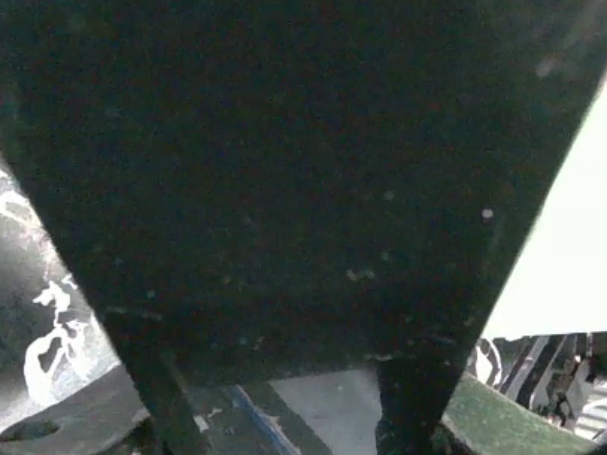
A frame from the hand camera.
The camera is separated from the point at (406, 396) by 7.0 cm.
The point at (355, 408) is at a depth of 7.1 cm.
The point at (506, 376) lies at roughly 39.0 cm from the camera.
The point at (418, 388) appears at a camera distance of 6.9 cm.
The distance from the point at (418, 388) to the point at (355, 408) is 0.7 cm.
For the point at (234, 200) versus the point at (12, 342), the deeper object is the point at (12, 342).
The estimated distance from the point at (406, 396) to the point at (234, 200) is 3.5 cm.
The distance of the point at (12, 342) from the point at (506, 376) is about 29.8 cm.
